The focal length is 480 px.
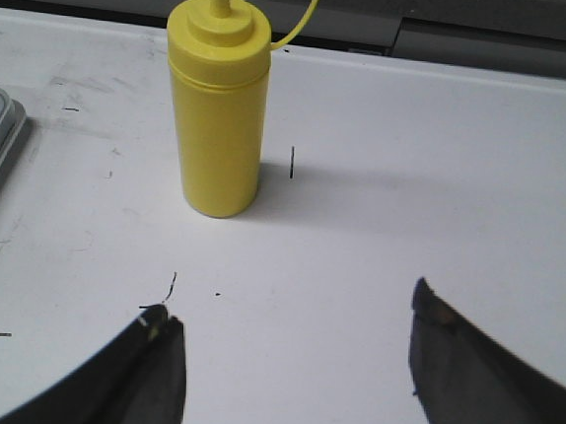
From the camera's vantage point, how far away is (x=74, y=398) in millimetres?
75

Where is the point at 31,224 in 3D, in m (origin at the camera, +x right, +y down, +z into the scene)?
(-0.194, 0.009, 0.378)

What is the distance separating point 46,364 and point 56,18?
0.365 metres

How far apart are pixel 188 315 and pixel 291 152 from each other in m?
0.178

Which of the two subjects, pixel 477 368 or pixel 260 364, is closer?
pixel 477 368

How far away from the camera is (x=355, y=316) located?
36.7cm

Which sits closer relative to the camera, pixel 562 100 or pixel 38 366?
pixel 38 366

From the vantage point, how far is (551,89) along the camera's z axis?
0.538 meters

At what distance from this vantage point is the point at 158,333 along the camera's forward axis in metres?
0.097

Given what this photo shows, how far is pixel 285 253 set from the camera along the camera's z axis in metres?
0.390

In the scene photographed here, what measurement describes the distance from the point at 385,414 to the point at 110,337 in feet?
0.634

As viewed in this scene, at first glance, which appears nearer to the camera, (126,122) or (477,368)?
(477,368)

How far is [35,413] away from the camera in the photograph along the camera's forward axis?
0.234ft

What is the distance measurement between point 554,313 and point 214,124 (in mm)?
301

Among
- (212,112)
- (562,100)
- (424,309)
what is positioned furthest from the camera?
(562,100)

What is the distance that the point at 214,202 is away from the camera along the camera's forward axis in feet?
1.251

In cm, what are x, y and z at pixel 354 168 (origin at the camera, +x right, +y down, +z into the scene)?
(6.6, -4.1, 44.7)

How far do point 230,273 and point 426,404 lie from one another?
27.8 cm

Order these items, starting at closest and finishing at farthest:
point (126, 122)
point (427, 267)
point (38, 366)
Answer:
point (38, 366)
point (427, 267)
point (126, 122)

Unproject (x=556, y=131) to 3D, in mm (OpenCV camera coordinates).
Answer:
(283, -83, 503)

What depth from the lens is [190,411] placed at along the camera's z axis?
0.318 metres

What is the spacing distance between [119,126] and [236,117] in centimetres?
18.6

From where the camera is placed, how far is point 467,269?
39.9 centimetres
